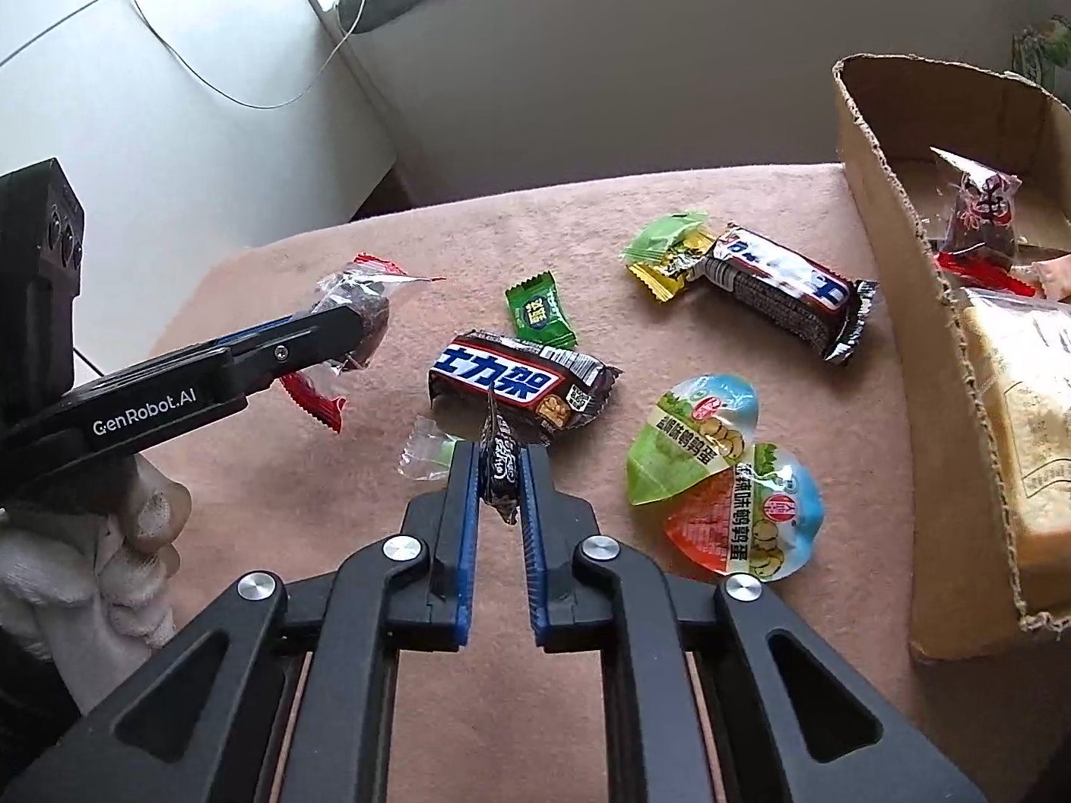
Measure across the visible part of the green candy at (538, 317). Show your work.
Real size ≈ 2.3 cm
Endpoints: (513, 327), (562, 309)
Size in pixels = √((562 - 513)² + (327 - 309)²) = 52 px
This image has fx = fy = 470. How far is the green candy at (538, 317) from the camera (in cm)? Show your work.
Depth = focal length × real size / size in pixels = 470 × 2.3 / 52 = 20.8 cm
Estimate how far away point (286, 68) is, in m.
0.578
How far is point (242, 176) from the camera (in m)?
0.538
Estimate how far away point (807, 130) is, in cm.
52.9
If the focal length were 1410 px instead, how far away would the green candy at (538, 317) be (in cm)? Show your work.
Depth = focal length × real size / size in pixels = 1410 × 2.3 / 52 = 62.4 cm
